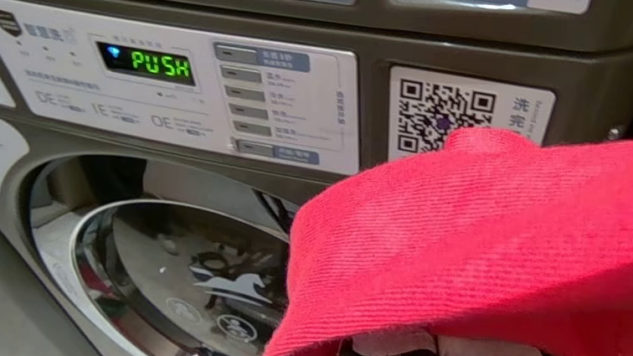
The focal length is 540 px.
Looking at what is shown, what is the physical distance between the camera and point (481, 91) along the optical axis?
32.8 centimetres

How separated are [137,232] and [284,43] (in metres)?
0.34

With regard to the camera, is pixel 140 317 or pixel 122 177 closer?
pixel 122 177

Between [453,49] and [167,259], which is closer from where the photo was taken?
[453,49]

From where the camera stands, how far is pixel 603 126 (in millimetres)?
331

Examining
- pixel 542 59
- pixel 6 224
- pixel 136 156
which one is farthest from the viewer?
pixel 6 224

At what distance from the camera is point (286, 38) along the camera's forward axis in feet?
1.12

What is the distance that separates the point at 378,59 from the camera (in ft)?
1.09

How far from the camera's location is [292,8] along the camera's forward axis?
32.4 centimetres

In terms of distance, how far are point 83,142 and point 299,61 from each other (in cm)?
23.6

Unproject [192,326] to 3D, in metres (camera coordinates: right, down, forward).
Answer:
(-0.163, 0.197, 0.728)

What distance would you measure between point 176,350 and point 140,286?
14.2cm

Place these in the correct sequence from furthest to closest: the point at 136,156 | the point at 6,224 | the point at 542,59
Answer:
the point at 6,224 > the point at 136,156 > the point at 542,59

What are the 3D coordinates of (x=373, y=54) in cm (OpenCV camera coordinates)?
(3.5, -7.3, 33.2)

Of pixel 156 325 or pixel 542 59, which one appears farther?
pixel 156 325

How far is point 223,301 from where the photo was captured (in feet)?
2.14

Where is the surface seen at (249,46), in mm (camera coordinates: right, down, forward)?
(-40, -80, 351)

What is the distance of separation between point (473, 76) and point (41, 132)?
0.37 m

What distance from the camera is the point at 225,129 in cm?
41.2

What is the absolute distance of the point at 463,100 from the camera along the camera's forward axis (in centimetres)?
33.7

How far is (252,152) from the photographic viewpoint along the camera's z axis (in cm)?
42.2

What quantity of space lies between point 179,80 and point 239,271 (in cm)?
26.5

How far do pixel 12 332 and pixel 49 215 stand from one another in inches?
20.93
